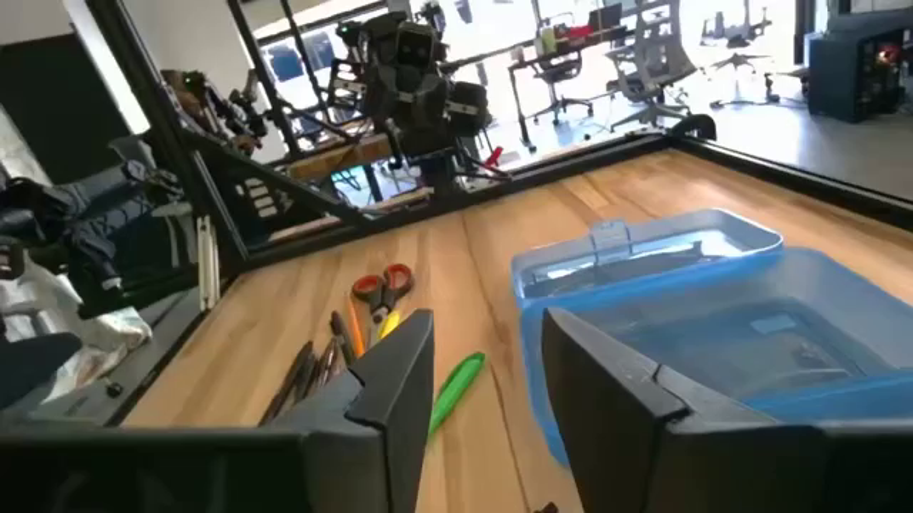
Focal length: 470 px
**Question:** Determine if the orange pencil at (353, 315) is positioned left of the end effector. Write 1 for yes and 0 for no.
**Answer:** 1

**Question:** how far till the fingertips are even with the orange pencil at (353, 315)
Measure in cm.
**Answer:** Approximately 35.2 centimetres.

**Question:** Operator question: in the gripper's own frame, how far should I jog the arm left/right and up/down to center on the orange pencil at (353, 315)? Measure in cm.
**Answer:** Left: 12.0 centimetres, down: 18.2 centimetres.

